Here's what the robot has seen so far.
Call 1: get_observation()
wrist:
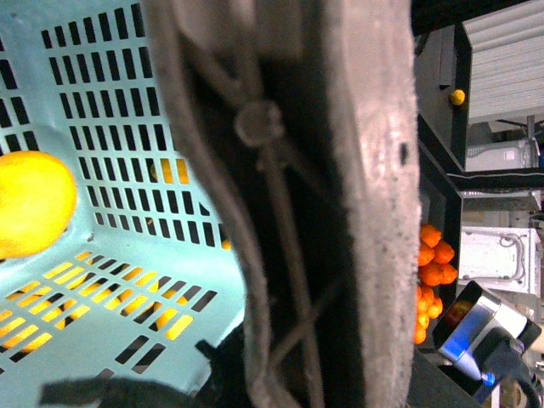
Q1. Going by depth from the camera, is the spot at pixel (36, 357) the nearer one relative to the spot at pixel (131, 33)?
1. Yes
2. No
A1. 1.

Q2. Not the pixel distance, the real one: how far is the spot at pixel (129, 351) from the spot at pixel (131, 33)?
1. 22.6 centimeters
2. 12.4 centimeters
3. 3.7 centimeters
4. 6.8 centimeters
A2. 1.

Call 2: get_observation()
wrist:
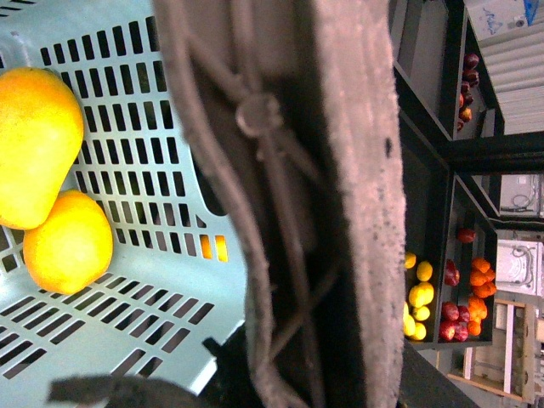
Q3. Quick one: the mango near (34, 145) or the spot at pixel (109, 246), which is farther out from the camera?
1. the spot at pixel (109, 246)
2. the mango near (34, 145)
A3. 1.

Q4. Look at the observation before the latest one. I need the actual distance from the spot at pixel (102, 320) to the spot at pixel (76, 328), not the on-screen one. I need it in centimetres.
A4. 1.7 centimeters.

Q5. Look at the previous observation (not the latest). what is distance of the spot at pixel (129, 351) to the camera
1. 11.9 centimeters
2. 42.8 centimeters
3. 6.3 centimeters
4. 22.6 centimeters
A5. 4.

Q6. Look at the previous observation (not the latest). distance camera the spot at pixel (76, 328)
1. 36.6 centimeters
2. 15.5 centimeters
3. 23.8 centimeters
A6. 3.

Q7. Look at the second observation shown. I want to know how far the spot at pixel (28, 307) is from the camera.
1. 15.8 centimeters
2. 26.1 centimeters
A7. 2.

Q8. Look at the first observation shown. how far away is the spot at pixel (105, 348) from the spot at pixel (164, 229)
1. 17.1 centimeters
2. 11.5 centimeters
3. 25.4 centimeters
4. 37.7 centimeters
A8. 2.

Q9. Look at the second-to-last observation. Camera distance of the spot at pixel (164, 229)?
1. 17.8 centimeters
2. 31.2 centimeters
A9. 2.

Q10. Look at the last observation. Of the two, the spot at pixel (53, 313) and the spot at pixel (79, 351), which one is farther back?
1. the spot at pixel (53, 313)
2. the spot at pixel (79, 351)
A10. 1.

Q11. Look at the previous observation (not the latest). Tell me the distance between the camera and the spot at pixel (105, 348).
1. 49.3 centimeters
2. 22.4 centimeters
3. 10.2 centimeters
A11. 2.

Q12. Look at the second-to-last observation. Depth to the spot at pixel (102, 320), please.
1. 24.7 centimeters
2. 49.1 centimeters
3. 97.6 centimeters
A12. 1.

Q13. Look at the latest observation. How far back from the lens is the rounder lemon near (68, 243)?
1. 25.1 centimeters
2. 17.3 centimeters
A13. 1.

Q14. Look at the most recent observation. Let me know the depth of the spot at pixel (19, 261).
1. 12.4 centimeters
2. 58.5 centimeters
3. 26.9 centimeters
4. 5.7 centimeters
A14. 3.

